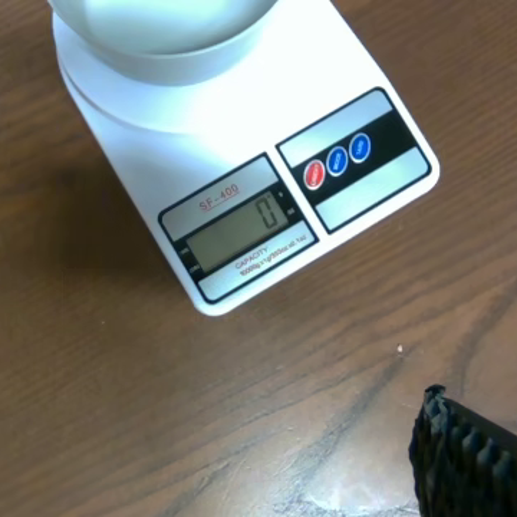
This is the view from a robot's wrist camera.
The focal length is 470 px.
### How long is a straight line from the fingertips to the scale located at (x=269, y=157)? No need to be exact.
Approximately 18cm.

